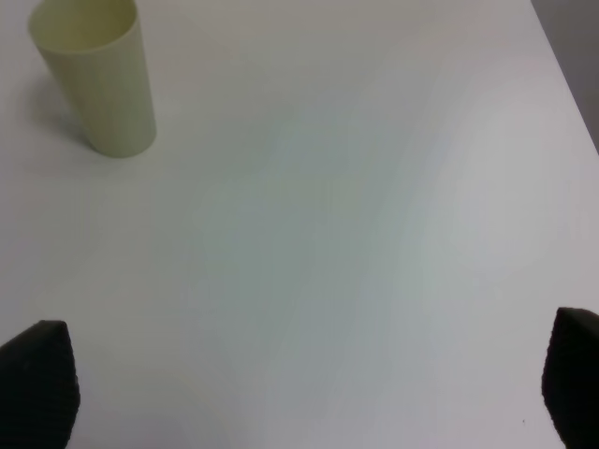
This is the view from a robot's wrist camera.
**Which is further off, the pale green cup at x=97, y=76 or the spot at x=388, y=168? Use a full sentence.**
From the camera's viewpoint, the farther of the pale green cup at x=97, y=76 and the spot at x=388, y=168 is the spot at x=388, y=168.

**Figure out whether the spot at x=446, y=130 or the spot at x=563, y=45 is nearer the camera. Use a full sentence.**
Depth-wise, of the spot at x=563, y=45 and the spot at x=446, y=130, the nearer is the spot at x=446, y=130.

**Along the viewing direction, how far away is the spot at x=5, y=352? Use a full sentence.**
Seen from the camera, the spot at x=5, y=352 lies at a depth of 99 millimetres.

